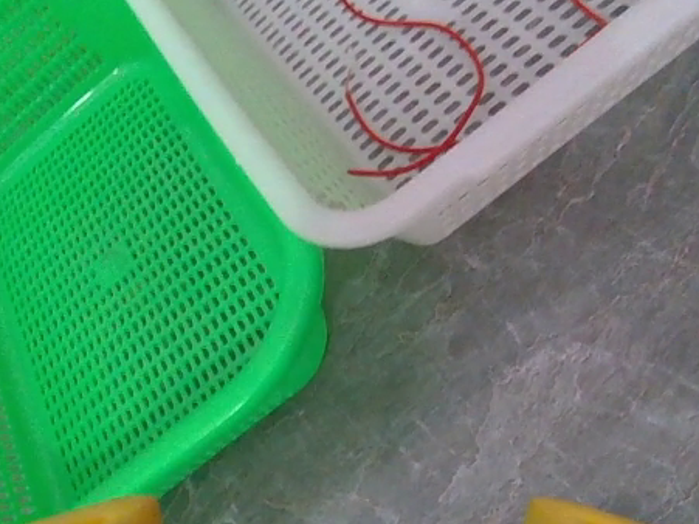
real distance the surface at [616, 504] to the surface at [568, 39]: 0.23 metres
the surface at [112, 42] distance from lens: 0.45 metres
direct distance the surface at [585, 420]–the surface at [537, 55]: 0.19 metres
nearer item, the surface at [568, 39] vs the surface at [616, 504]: the surface at [616, 504]
